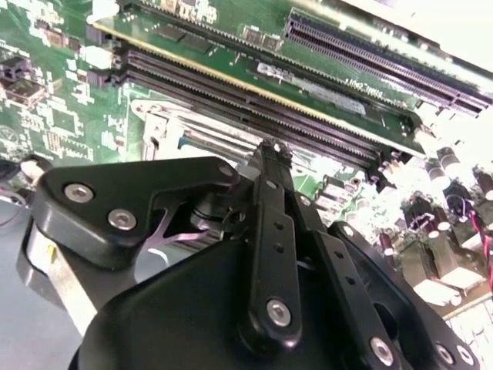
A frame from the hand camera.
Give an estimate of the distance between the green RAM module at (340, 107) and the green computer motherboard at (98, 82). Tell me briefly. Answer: Just about 0.107 metres.
